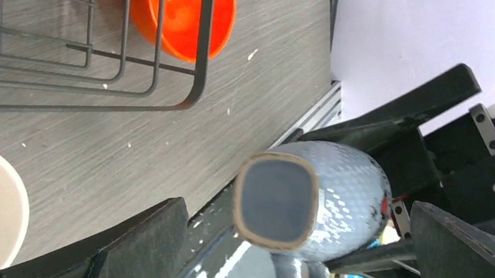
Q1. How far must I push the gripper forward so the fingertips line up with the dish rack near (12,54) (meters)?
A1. Still 0.137 meters.

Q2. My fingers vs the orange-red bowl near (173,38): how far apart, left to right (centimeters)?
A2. Close to 10.9 centimeters to the left.

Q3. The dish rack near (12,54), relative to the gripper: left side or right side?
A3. Hmm, left.

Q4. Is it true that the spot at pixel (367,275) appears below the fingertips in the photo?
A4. Yes.

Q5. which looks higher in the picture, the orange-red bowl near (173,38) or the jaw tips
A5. In the picture, the orange-red bowl near (173,38) appears higher than the jaw tips.

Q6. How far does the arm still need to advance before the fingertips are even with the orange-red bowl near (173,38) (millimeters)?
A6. About 210 millimeters.

